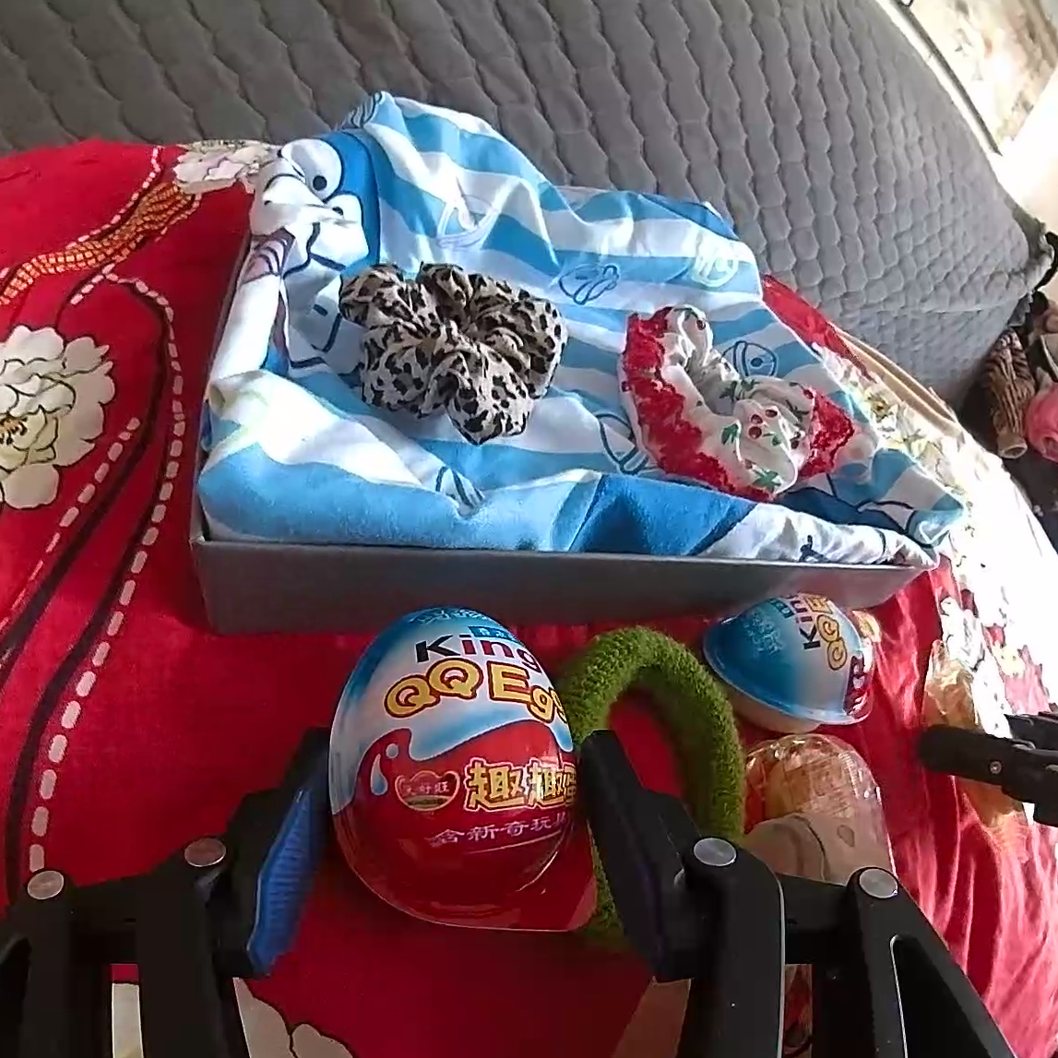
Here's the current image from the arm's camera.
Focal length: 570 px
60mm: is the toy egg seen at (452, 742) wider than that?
no

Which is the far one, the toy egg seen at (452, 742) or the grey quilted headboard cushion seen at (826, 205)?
the grey quilted headboard cushion

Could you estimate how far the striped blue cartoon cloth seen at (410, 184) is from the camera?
roughly 193mm

